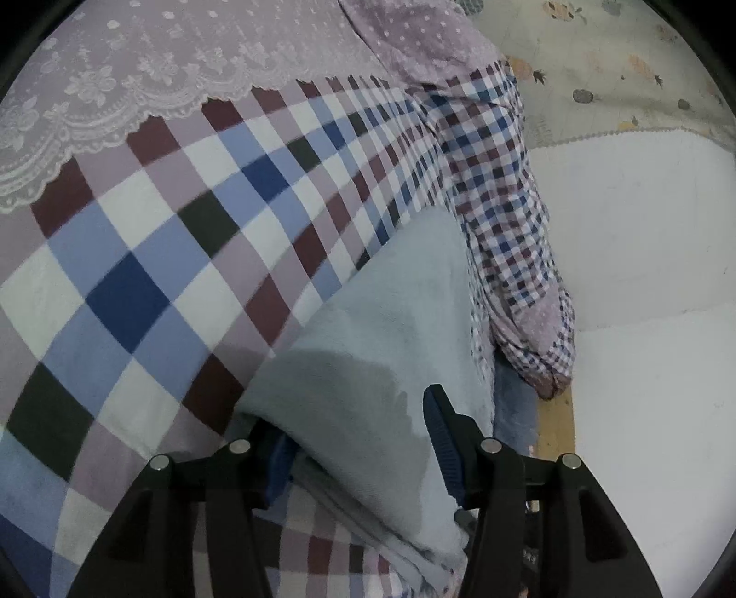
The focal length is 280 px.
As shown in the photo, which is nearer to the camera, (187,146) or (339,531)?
(187,146)

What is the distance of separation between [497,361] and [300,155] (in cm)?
111.2

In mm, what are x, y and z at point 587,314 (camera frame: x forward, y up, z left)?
(1207, 11, -1242)

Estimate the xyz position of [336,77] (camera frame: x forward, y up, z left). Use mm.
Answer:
(203, 236, 27)

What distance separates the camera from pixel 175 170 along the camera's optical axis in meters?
0.09

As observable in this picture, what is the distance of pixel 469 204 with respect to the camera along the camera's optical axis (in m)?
0.58

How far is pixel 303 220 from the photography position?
6.19 inches

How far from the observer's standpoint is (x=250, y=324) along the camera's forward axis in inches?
4.62

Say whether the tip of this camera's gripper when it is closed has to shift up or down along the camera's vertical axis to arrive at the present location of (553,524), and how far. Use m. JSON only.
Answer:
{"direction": "down", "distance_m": 0.022}

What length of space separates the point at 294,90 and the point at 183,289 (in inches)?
6.71

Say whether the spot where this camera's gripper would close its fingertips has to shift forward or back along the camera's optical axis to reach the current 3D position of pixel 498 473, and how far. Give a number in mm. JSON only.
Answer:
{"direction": "back", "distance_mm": 68}

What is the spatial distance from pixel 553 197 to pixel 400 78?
0.88 m

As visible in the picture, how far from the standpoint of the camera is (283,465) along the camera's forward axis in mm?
84

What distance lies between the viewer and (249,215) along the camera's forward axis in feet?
0.40

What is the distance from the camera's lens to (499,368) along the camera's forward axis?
41.07 inches

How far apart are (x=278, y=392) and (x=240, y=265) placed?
5.8cm

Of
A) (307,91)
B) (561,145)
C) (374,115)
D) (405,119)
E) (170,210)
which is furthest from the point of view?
(561,145)

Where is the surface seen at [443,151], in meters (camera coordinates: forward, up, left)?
(0.496, 0.343, -0.165)

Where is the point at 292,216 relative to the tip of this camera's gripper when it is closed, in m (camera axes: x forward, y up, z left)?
(0.018, 0.091, 0.040)

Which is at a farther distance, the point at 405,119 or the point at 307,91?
the point at 405,119

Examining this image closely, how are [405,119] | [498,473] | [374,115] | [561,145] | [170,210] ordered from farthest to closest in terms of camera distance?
[561,145], [405,119], [374,115], [170,210], [498,473]

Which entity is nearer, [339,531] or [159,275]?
[159,275]

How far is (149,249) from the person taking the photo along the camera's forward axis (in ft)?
0.26

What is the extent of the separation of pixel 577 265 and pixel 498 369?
653mm

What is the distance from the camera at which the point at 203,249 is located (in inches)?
3.94

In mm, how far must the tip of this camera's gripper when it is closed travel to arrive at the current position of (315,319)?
44

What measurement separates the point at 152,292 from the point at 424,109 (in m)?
0.55
